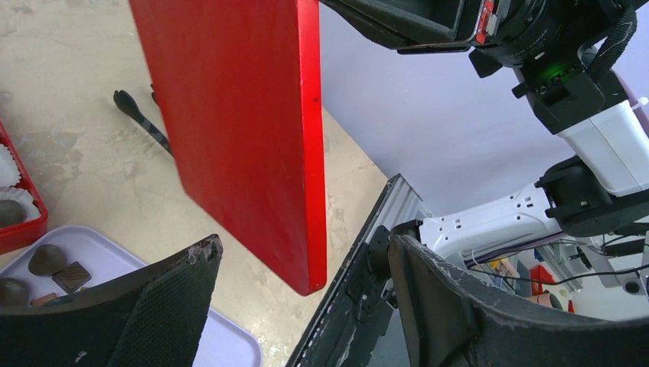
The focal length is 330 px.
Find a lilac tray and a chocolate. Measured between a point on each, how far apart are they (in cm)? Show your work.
Lilac tray: pixel (228, 347), depth: about 43.9 cm
Chocolate: pixel (48, 261), depth: about 34.9 cm
Offset across the image: about 21.4 cm
Depth offset = 43.9 - 34.9 = 9.0 cm
Distance = sqrt(offset across the image^2 + depth offset^2) = sqrt(21.4^2 + 9.0^2) = 23.2 cm
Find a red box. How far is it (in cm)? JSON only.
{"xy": [19, 235], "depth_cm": 32.8}
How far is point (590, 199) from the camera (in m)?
0.411
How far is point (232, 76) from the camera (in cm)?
17.5
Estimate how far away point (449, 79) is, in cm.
69.6
